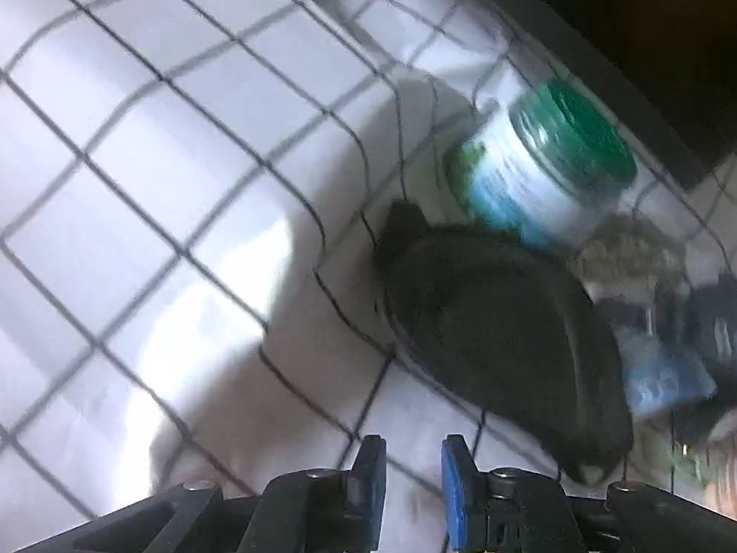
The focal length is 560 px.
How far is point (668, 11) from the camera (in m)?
0.230
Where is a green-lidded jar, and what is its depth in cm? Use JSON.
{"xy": [547, 167], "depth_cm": 24.1}
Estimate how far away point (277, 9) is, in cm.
20.2
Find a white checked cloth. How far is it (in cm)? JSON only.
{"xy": [127, 107], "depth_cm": 15.4}
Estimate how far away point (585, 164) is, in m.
0.238
